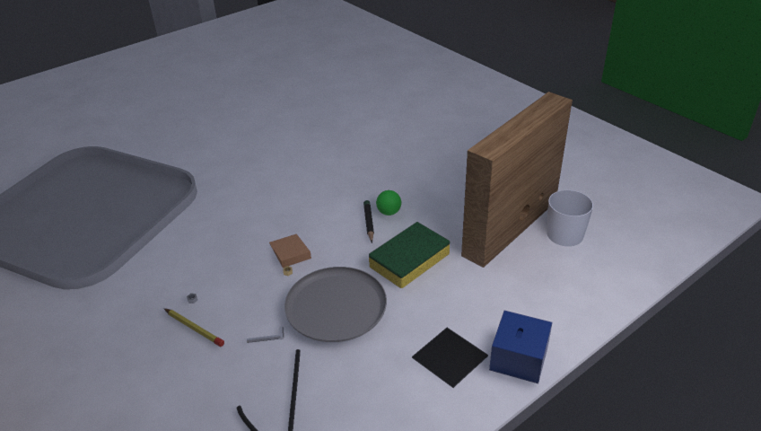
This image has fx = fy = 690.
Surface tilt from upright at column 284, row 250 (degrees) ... 78
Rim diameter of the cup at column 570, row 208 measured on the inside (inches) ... 2.4
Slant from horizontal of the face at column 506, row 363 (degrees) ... 90
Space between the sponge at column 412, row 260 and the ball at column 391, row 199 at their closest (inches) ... 1.9
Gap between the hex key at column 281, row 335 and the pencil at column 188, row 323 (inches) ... 1.1
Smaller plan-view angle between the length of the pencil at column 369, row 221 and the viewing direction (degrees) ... 4
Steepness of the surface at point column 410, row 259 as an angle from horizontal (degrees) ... 0
